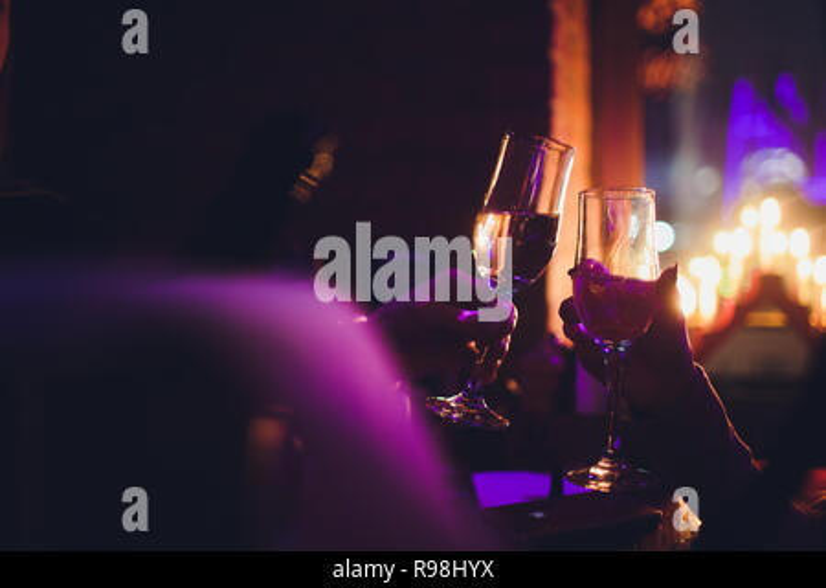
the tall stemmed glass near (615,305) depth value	0.64 meters.
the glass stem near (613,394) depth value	0.67 meters.
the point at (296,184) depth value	0.57 meters.
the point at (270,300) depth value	0.64 meters.
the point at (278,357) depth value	0.61 meters.
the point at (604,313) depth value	0.65 meters.
